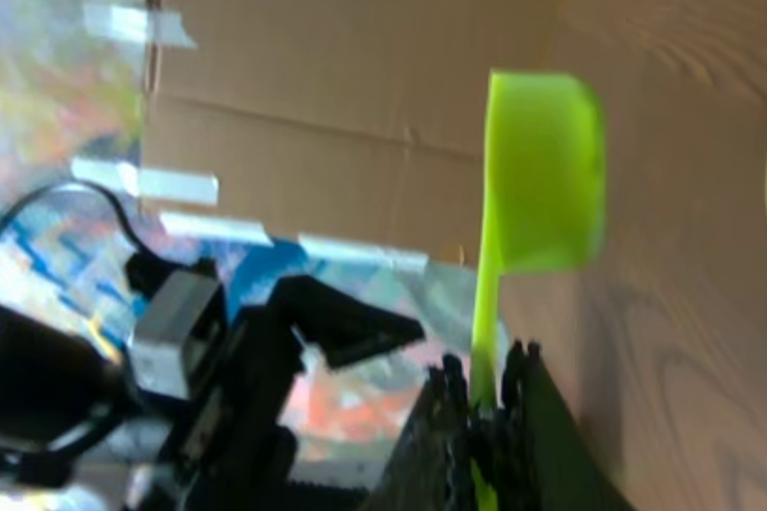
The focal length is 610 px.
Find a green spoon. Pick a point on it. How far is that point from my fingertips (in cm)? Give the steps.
Where the fingertips would meet: at (467, 413), depth: about 9.5 cm
Green spoon: at (543, 153), depth: about 11.0 cm
Ahead = object depth - fingertip depth = 11.0 - 9.5 = 1.5 cm
Right of the fingertips: about 1.4 cm
Down from the fingertips: about -4.1 cm
Distance = sqrt(ahead^2 + right^2 + down^2) = sqrt(1.5^2 + 1.4^2 + (-4.1)^2) = 4.6 cm
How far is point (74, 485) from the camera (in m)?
0.319
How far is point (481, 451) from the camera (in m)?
0.073
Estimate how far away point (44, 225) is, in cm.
101.9
